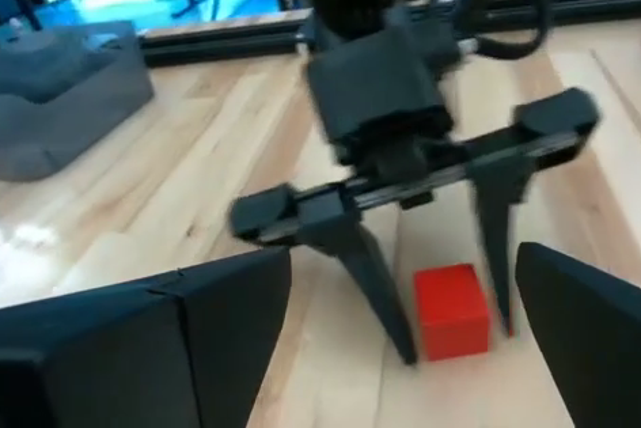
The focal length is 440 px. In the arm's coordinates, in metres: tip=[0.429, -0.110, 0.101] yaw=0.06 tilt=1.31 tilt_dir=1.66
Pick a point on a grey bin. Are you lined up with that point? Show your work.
Grey bin: pixel (23, 106)
Spot straight below the gripper: below the picture
Offset right in the picture ≈ -0.305 m
Offset up in the picture ≈ 0.263 m
Picture right, in the arm's axes = (cos(yaw), sin(yaw)) = (cos(0.06), sin(0.06)) = (0.998, 0.060)
Picture up, in the arm's axes = (-sin(yaw), cos(yaw)) = (-0.060, 0.998)
Move = offset right × picture right + offset up × picture up = -0.305 × (0.998, 0.060) + 0.263 × (-0.060, 0.998) = (-0.320, 0.244) m
Target = tip + move = (0.429, -0.110) + (-0.320, 0.244) = (0.109, 0.134) m
Length of the move = √((-0.320)² + 0.244²) = 0.402 m
Lined up (within 0.02 m)? 0.402 ≥ 0.02, so no
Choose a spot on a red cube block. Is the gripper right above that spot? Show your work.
Red cube block: pixel (452, 303)
Spot straight below the gripper: below the picture
Offset right in the picture ≈ 0.020 m
Offset up in the picture ≈ 0.055 m
Picture right, in the arm's axes = (cos(yaw), sin(yaw)) = (cos(0.06), sin(0.06)) = (0.998, 0.060)
Picture up, in the arm's axes = (-sin(yaw), cos(yaw)) = (-0.060, 0.998)
Move = offset right × picture right + offset up × picture up = 0.020 × (0.998, 0.060) + 0.055 × (-0.060, 0.998) = (0.017, 0.056) m
Target = tip + move = (0.429, -0.110) + (0.017, 0.056) = (0.446, -0.054) m
Length of the move = √(0.017² + 0.056²) = 0.059 m
Lined up (within 0.02 m)? 0.059 ≥ 0.02, so no
